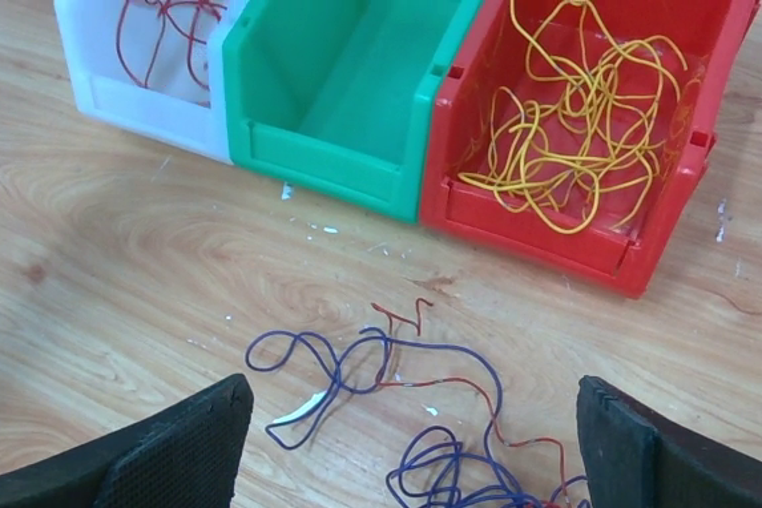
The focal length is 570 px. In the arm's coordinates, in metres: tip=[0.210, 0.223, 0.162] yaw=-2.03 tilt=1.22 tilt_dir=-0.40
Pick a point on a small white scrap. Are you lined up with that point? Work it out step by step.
Small white scrap: at (319, 395)
Spot straight below the gripper: (470, 456)
Error right in the image ~ -0.082 m
Error up in the image ~ 0.033 m
Image right, in the arm's axes = (cos(yaw), sin(yaw)) = (cos(-2.03), sin(-2.03)) = (-0.443, -0.896)
Image up, in the arm's axes = (-sin(yaw), cos(yaw)) = (0.896, -0.443)
Move = error right * image right + error up * image up = -0.082 * (-0.443, -0.896) + 0.033 * (0.896, -0.443) = (0.066, 0.059) m
New position = tip + move = (0.210, 0.223) + (0.066, 0.059) = (0.276, 0.282) m
Length of the move = sqrt(0.066**2 + 0.059**2) = 0.089 m
Lined up (within 0.02 m)? 0.089 >= 0.02, so no
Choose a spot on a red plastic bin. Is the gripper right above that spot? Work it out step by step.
Red plastic bin: at (609, 255)
Spot straight below the gripper: (470, 456)
Error right in the image ~ 0.071 m
Error up in the image ~ 0.086 m
Image right, in the arm's axes = (cos(yaw), sin(yaw)) = (cos(-2.03), sin(-2.03)) = (-0.443, -0.896)
Image up, in the arm's axes = (-sin(yaw), cos(yaw)) = (0.896, -0.443)
Move = error right * image right + error up * image up = 0.071 * (-0.443, -0.896) + 0.086 * (0.896, -0.443) = (0.046, -0.102) m
New position = tip + move = (0.210, 0.223) + (0.046, -0.102) = (0.256, 0.121) m
Length of the move = sqrt(0.046**2 + (-0.102)**2) = 0.112 m
Lined up (within 0.02 m)? 0.112 >= 0.02, so no
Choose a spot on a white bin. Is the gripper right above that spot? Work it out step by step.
White bin: at (170, 112)
Spot straight below the gripper: (470, 456)
Error right in the image ~ -0.171 m
Error up in the image ~ 0.194 m
Image right, in the arm's axes = (cos(yaw), sin(yaw)) = (cos(-2.03), sin(-2.03)) = (-0.443, -0.896)
Image up, in the arm's axes = (-sin(yaw), cos(yaw)) = (0.896, -0.443)
Move = error right * image right + error up * image up = -0.171 * (-0.443, -0.896) + 0.194 * (0.896, -0.443) = (0.250, 0.067) m
New position = tip + move = (0.210, 0.223) + (0.250, 0.067) = (0.460, 0.290) m
Length of the move = sqrt(0.250**2 + 0.067**2) = 0.259 m
Lined up (within 0.02 m)? 0.259 >= 0.02, so no
